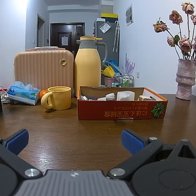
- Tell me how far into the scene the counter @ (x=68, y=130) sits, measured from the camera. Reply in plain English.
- The counter @ (x=68, y=130) sits 41 centimeters from the camera.
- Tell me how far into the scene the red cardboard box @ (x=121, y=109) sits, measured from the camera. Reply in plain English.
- The red cardboard box @ (x=121, y=109) sits 48 centimeters from the camera.
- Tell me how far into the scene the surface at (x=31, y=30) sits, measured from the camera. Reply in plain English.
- The surface at (x=31, y=30) sits 277 centimeters from the camera.
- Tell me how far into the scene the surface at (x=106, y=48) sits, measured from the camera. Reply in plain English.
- The surface at (x=106, y=48) sits 73 centimeters from the camera.
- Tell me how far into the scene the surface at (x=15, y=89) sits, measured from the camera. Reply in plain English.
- The surface at (x=15, y=89) sits 55 centimeters from the camera.
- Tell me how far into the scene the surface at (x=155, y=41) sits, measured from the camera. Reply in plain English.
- The surface at (x=155, y=41) sits 154 centimeters from the camera.
